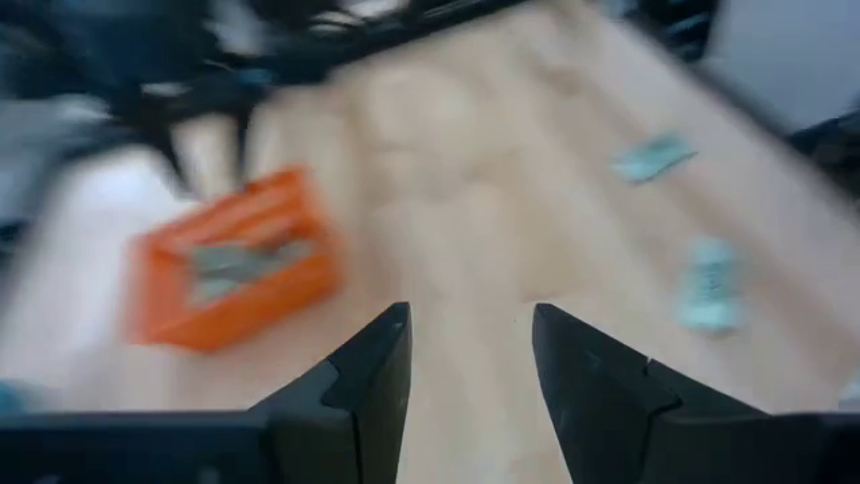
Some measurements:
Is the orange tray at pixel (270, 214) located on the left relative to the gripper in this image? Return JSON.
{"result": true}

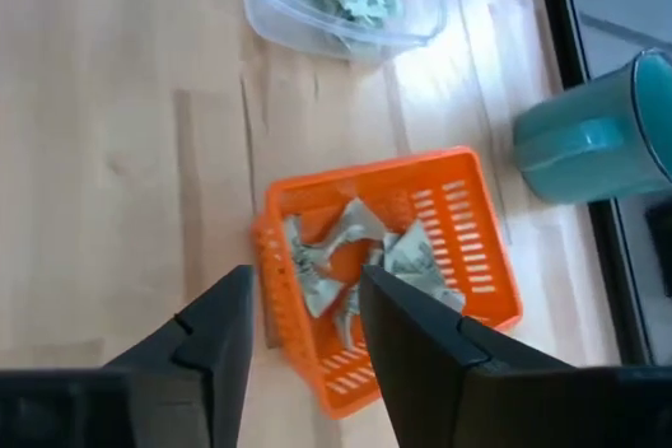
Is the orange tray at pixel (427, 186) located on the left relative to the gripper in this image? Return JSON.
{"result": false}

